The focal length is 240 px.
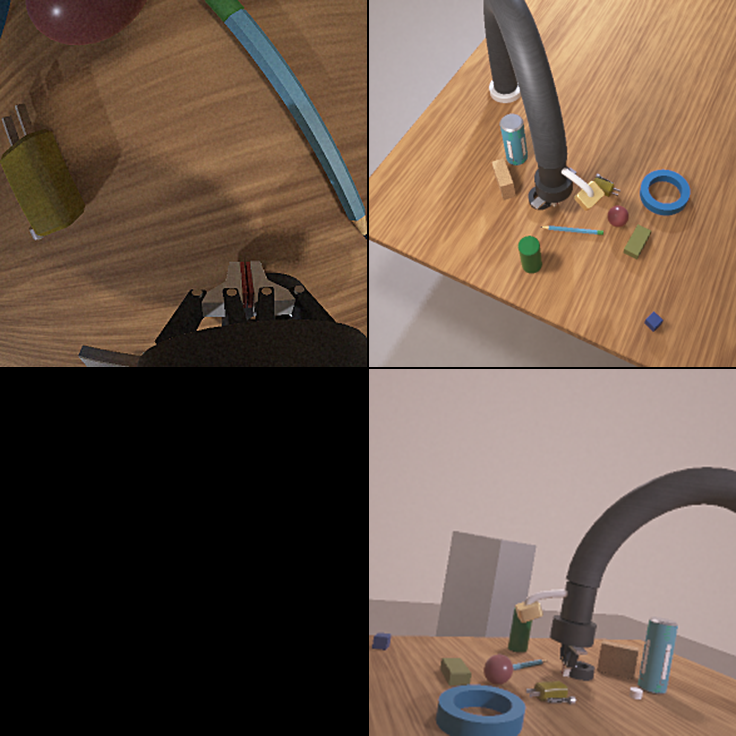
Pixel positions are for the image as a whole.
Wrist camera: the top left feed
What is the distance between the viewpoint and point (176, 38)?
0.090 m

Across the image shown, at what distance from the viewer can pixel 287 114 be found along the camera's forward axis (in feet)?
0.306

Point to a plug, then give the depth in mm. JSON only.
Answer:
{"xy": [40, 177], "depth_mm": 97}

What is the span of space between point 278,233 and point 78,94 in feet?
0.394

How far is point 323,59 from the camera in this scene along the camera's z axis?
0.268 ft

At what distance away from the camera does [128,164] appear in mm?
112

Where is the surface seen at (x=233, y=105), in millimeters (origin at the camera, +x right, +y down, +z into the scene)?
(20, -33, 96)

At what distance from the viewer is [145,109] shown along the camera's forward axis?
0.336 ft

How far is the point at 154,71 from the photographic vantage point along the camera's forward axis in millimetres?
96

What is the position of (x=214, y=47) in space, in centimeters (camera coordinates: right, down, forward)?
(1.1, -5.6, 8.9)

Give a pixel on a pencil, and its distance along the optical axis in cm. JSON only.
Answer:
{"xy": [292, 98], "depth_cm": 8.2}

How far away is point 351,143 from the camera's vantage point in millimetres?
91

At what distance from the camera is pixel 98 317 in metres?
0.159

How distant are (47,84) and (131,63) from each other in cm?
4.7
